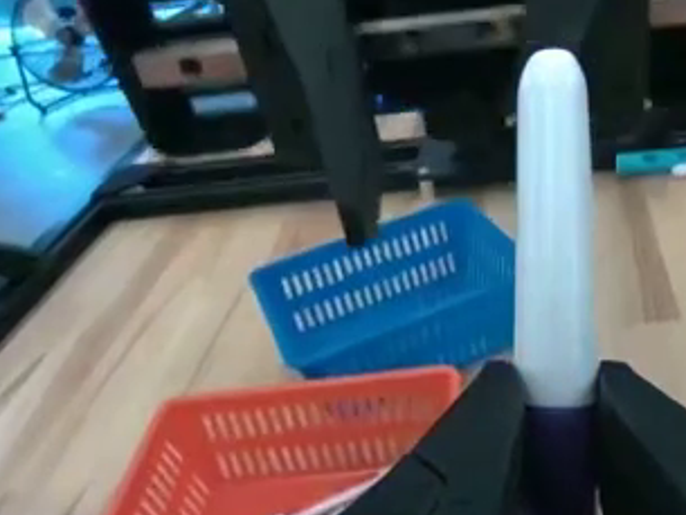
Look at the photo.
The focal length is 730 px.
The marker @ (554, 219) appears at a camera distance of 0.099 m.
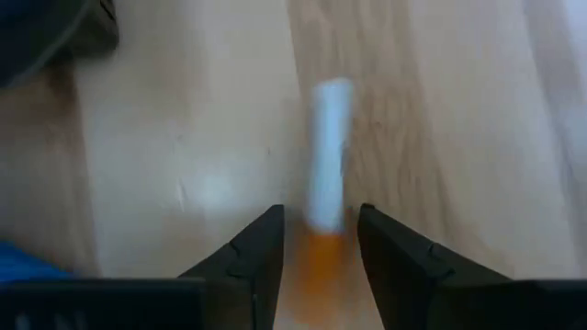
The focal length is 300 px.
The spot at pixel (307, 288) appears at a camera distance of 0.110 m.
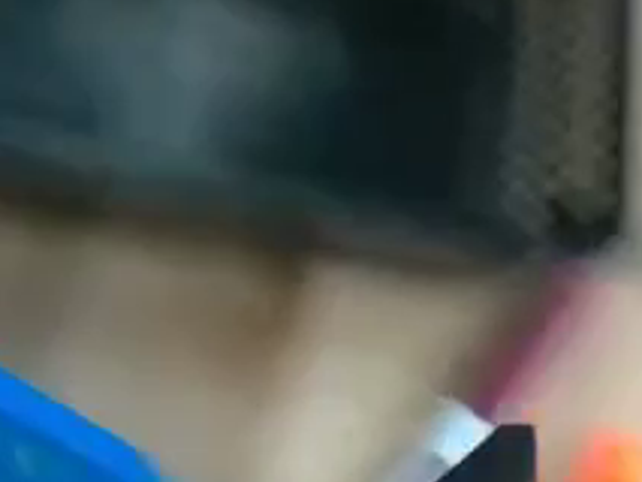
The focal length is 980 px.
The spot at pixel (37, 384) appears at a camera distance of 0.198 m.
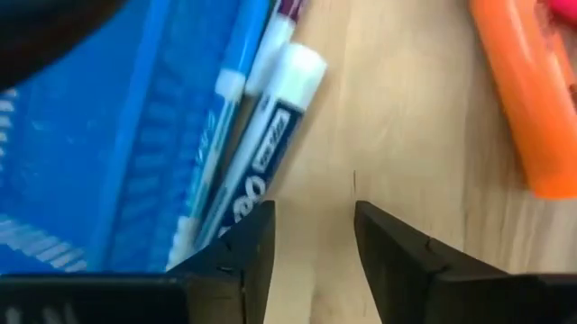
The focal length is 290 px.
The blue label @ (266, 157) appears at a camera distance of 0.105 m.
